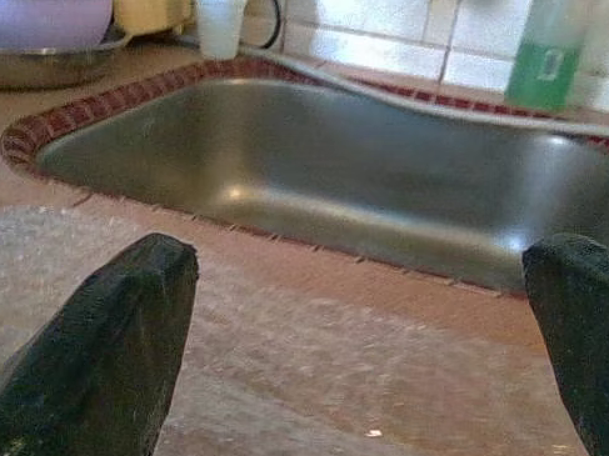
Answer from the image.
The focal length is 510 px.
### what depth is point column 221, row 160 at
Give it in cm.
I'd estimate 53.6 cm.

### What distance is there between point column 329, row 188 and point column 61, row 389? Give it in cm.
It comes to 50.4 cm.

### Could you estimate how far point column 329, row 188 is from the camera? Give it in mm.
Somewhere near 555 mm.

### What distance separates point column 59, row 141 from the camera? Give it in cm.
About 32.6 cm from the camera.

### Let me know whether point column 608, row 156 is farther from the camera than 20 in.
No.

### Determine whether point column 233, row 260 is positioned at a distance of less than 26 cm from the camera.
Yes.

